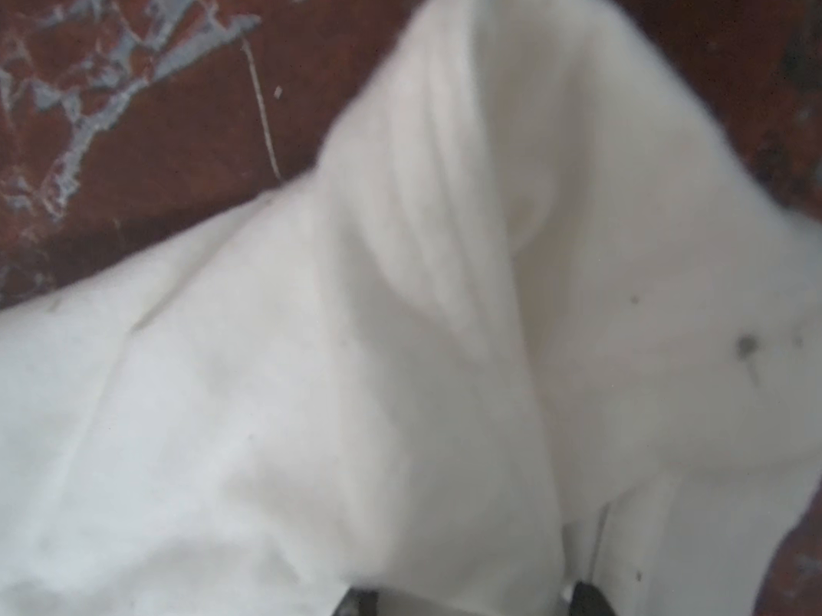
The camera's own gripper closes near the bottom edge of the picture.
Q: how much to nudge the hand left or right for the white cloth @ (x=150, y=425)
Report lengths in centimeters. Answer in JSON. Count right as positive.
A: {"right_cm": -5.4}
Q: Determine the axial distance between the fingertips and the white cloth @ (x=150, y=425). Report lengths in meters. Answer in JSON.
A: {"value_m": 0.012}
